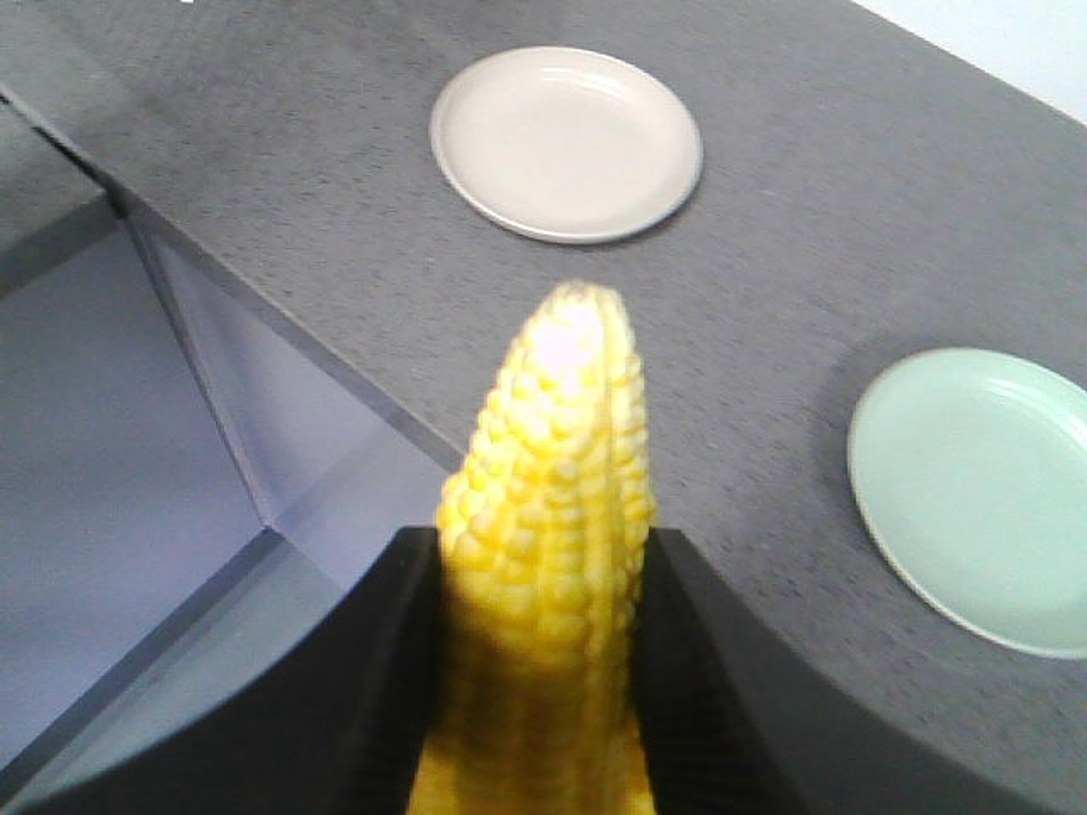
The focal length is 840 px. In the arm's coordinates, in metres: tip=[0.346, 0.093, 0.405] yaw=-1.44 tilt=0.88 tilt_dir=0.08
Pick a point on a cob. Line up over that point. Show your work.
Cob: pixel (546, 513)
Where the gripper would land: (541, 591)
Offset right in the picture ≈ -0.001 m
Offset up in the picture ≈ 0.004 m
Picture right, in the arm's axes = (cos(yaw), sin(yaw)) = (cos(-1.44), sin(-1.44)) = (0.130, -0.991)
Picture up, in the arm's axes = (-sin(yaw), cos(yaw)) = (0.991, 0.130)
Move = offset right × picture right + offset up × picture up = -0.001 × (0.130, -0.991) + 0.004 × (0.991, 0.130) = (0.004, 0.002) m
Goal = tip + move = (0.346, 0.093) + (0.004, 0.002) = (0.350, 0.095) m
Distance to move = √(0.004² + 0.002²) = 0.004 m
Lined up to begin with (within 0.02 m)? 0.004 < 0.02, so yes
